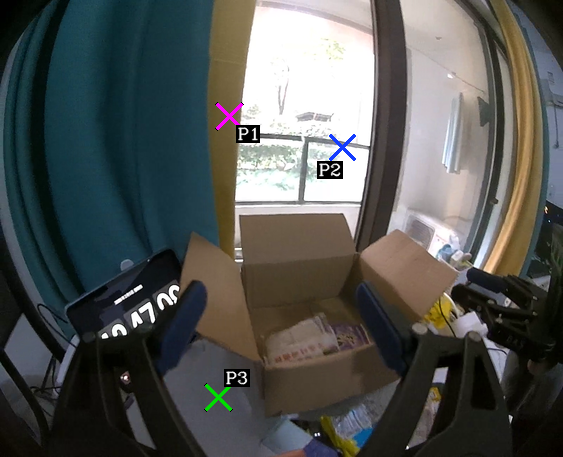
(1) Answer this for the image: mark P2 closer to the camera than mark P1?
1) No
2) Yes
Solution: 1)
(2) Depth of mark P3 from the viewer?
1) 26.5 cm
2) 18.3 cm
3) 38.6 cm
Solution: 1)
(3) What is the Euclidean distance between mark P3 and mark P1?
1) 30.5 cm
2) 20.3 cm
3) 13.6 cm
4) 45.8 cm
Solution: 4)
